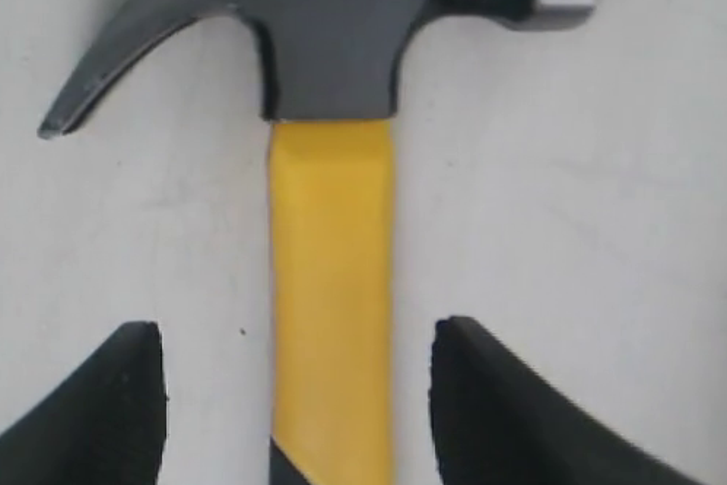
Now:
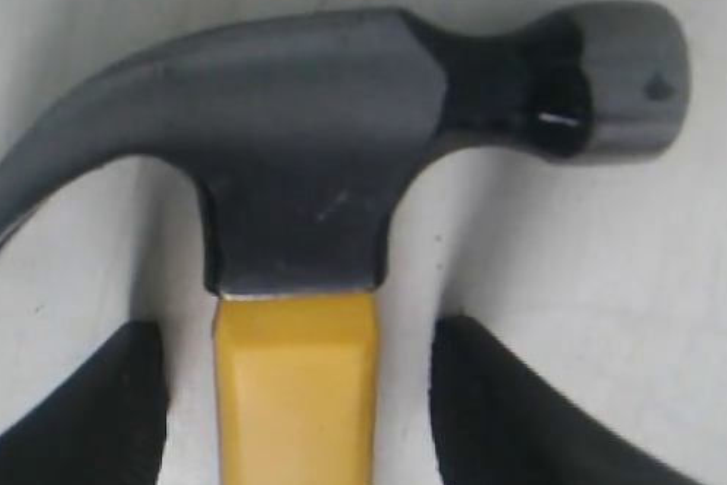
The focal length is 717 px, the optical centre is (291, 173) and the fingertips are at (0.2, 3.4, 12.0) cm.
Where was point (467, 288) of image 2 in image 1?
[455, 144]
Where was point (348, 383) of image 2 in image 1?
[372, 189]
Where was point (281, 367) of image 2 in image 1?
[322, 176]
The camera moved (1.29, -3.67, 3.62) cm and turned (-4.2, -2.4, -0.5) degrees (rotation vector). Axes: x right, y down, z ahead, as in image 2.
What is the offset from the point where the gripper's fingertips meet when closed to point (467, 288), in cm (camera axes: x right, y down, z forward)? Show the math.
Match in image 1: (455, 144)
Lens distortion: small
Corrected for the turn = (455, 144) rotated by (4.2, 2.4, 0.5) degrees = (488, 92)
Parallax in y = 92 - 288 = -196 px
Pixels from centre = 92 - 173 = -81 px
Depth = (focal length × move down - pixels from centre × move ahead) / parallax = (717 × (-3.67) - (-81) × 3.62) / (-196) = (-2631.39 - (-293.22)) / (-196) = -2338.17 / (-196) = 11.9 cm
Right of the camera = (x - centre x) × depth / focal length = (467 - 291) × 11.9 / 717 = 2.9 cm
Down from the camera = (y - centre y) × depth / focal length = (288 - 173) × 11.9 / 717 = 1.9 cm
Offset = (right, down, depth) - fingertips = (2.9, 1.9, 11.9) - (0.2, 3.4, 12.0) = (2.7, -1.5, -0.1) cm
Would closing now pinch that exact spot? maybe
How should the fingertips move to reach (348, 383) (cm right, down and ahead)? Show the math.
Match in image 1: (372, 189)
Lens distortion: small
Corrected for the turn = (372, 189) rotated by (4.2, 2.4, 0.5) degrees = (403, 137)
Parallax in y = 137 - 383 = -246 px
Pixels from centre = 137 - 173 = -36 px
Depth = (focal length × move down - pixels from centre × move ahead) / parallax = (717 × (-3.67) - (-36) × 3.62) / (-246) = (-2631.39 - (-130.32)) / (-246) = -2501.07 / (-246) = 10.2 cm
Right of the camera = (x - centre x) × depth / focal length = (348 - 291) × 10.2 / 717 = 0.8 cm
Down from the camera = (y - centre y) × depth / focal length = (383 - 173) × 10.2 / 717 = 3.0 cm
Offset = (right, down, depth) - fingertips = (0.8, 3.0, 10.2) - (0.2, 3.4, 12.0) = (0.6, -0.4, -1.8) cm
Would closing now pinch that exact spot? maybe
